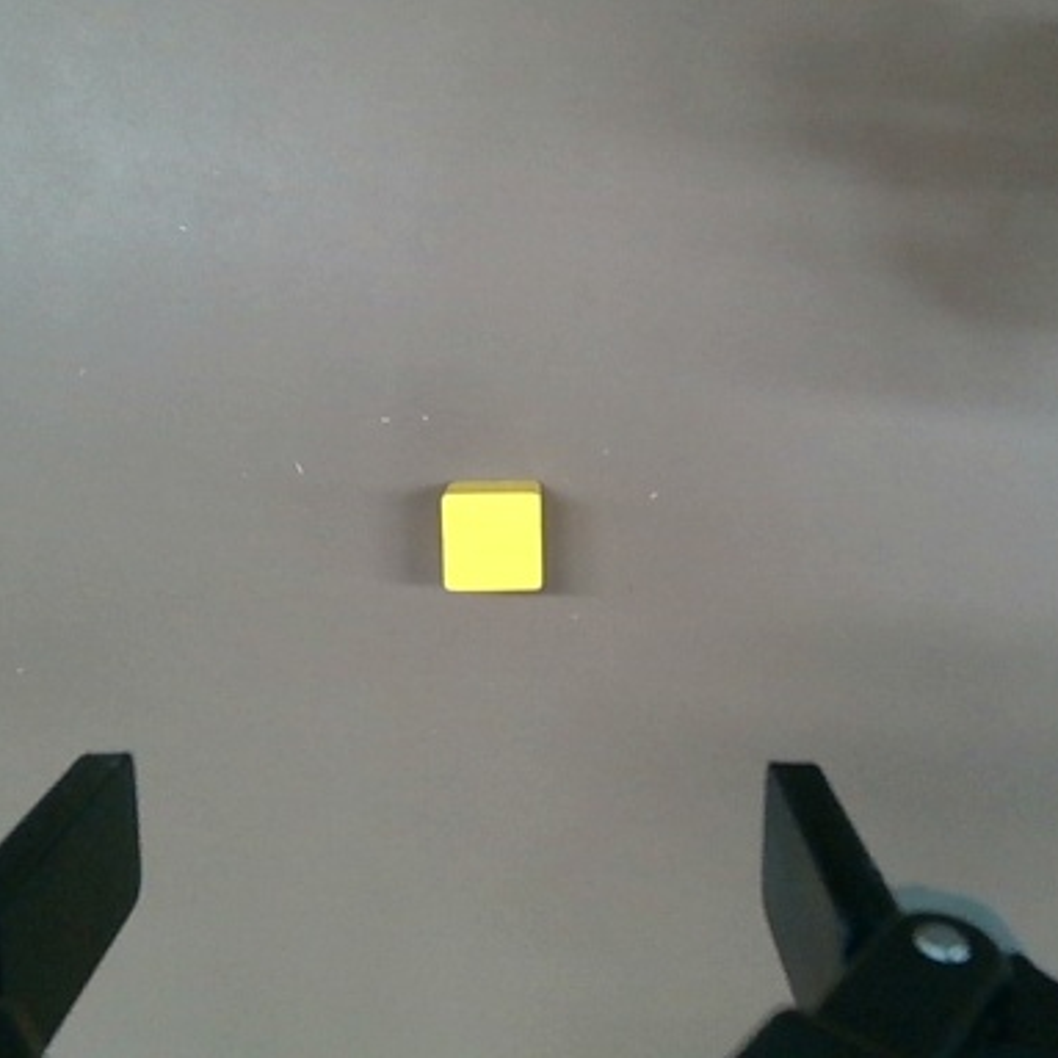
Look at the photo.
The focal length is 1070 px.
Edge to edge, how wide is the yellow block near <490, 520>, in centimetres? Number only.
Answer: 5.0
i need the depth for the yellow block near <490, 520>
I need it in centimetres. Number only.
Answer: 53.9
